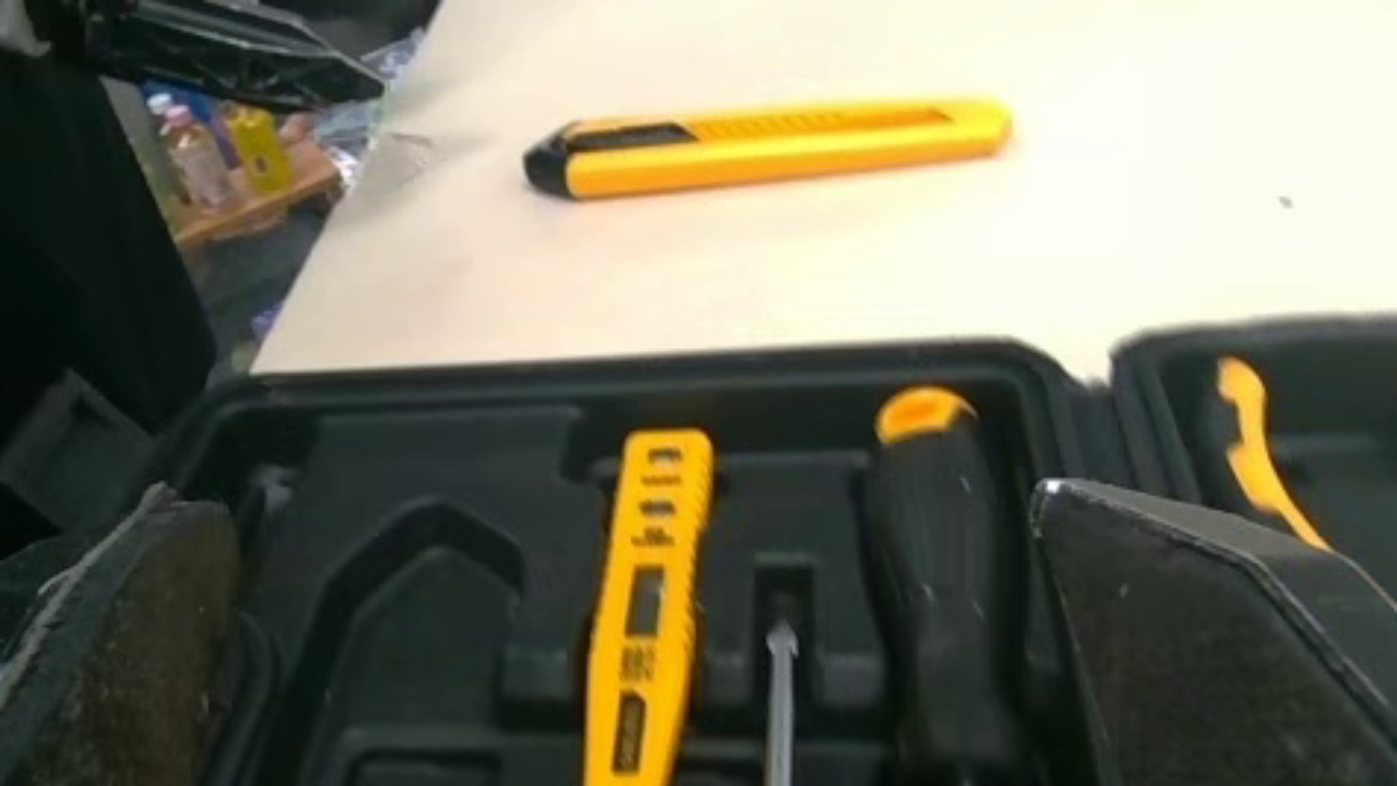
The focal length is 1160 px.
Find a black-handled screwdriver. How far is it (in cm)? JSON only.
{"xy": [934, 505], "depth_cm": 20.4}
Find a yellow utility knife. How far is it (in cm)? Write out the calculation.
Position in the image: (608, 159)
Edge pixels: (526, 167), (1008, 119)
Apparent span = √((1008 - 526)² + (167 - 119)²) = 484 px
True span ≈ 13.8 cm
Depth = focal length · true span / apparent span = 1160 · 13.8 / 484 = 33.1 cm
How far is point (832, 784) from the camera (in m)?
0.180
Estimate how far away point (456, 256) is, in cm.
33.1
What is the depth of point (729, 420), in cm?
23.6
